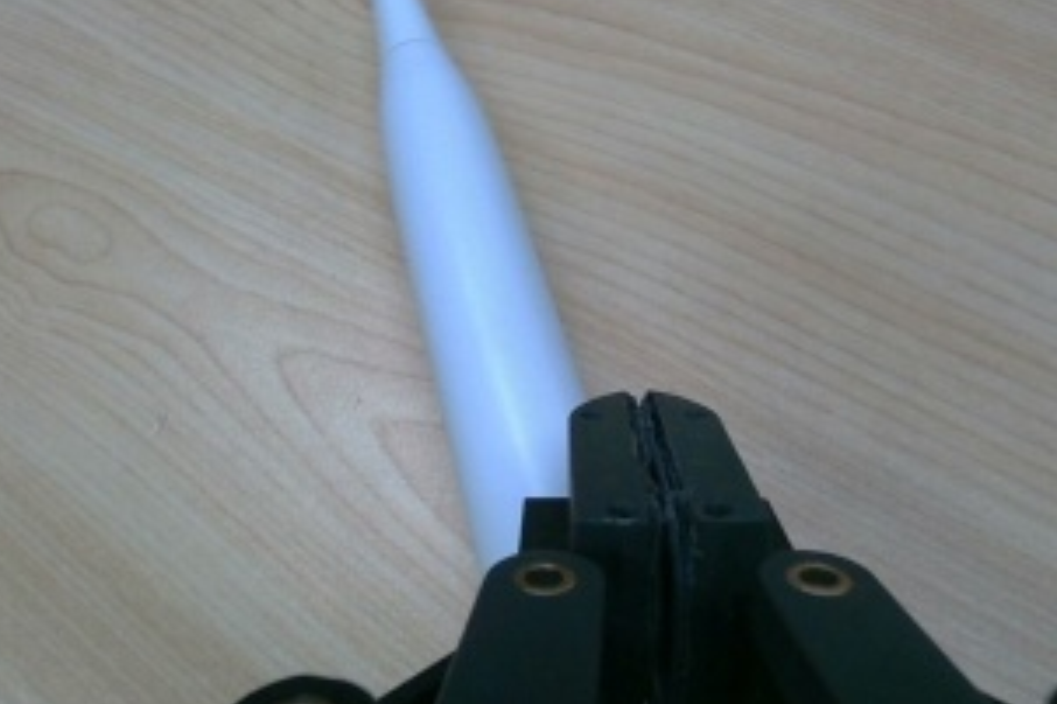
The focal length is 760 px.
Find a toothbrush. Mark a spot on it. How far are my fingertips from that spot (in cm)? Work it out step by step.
Where the fingertips would meet: pixel (632, 450), depth ≈ 11.2 cm
Toothbrush: pixel (481, 316), depth ≈ 14.0 cm
Ahead = object depth - fingertip depth = 14.0 - 11.2 = 2.8 cm
Right of the fingertips ≈ -2.6 cm
Down from the fingertips ≈ -2.3 cm
Distance = √(ahead² + right² + down²) = √(2.8² + (-2.6)² + (-2.3)²) = 4.5 cm
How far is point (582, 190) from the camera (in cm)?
17.0
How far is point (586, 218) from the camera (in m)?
0.17
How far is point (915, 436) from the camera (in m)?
0.14
